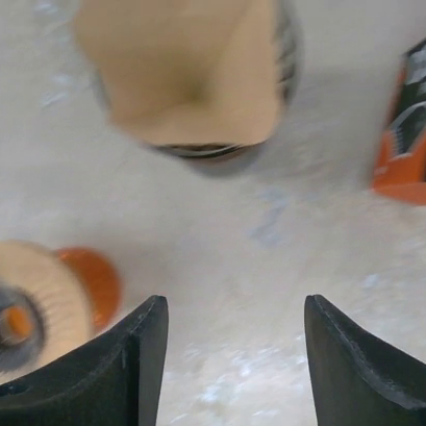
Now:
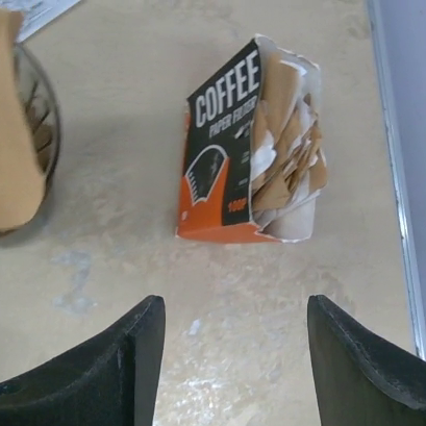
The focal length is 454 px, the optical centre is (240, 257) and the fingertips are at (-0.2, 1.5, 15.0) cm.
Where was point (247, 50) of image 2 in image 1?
out of view
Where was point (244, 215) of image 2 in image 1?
out of view
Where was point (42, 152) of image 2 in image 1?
[280, 85]
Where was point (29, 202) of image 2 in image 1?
[264, 126]
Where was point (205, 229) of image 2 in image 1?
[402, 184]
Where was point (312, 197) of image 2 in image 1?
out of view
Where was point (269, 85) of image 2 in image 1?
out of view
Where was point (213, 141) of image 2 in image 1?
out of view
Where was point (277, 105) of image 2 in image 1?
out of view
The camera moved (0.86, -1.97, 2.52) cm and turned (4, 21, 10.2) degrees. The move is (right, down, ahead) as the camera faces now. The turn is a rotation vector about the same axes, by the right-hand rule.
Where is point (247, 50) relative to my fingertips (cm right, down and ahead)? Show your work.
In image 1: out of view, so can't triangulate
Depth by eye ≈ 32.4 cm
Right of the camera = (x - centre x) × depth / focal length = (247 - 240) × 32.4 / 454 = 0.5 cm
Down from the camera = (y - centre y) × depth / focal length = (50 - 257) × 32.4 / 454 = -14.8 cm
Offset = (right, down, depth) - fingertips = (0.5, -14.8, 32.4) - (-0.2, 1.5, 15.0) = (0.7, -16.3, 17.4) cm
Between the fingers? no
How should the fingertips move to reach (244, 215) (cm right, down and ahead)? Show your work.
In image 1: out of view, so can't triangulate
Depth by eye ≈ 31.0 cm
Right of the camera = (x - centre x) × depth / focal length = (244 - 240) × 31.0 / 454 = 0.3 cm
Down from the camera = (y - centre y) × depth / focal length = (215 - 257) × 31.0 / 454 = -2.9 cm
Offset = (right, down, depth) - fingertips = (0.3, -2.9, 31.0) - (-0.2, 1.5, 15.0) = (0.5, -4.4, 16.0) cm
Between the fingers? no
